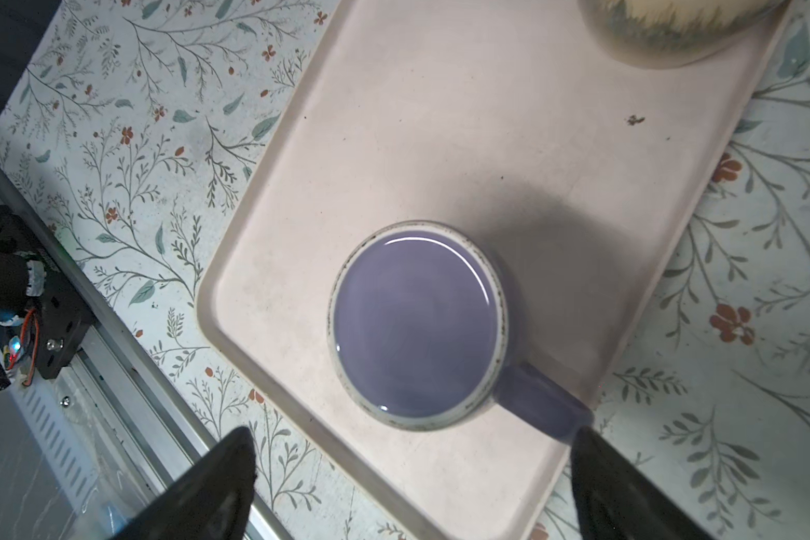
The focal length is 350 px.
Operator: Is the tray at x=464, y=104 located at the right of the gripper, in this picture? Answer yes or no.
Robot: Yes.
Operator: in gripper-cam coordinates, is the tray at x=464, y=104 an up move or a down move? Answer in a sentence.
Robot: Shift up.
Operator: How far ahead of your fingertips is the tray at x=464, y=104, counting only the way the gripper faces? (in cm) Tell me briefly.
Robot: 18.5 centimeters or so.
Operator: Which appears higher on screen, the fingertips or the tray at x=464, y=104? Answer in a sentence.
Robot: In the shot, the tray at x=464, y=104 appears higher than the fingertips.
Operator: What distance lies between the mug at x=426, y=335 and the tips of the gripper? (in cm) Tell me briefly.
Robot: About 4.0 centimeters straight-line.
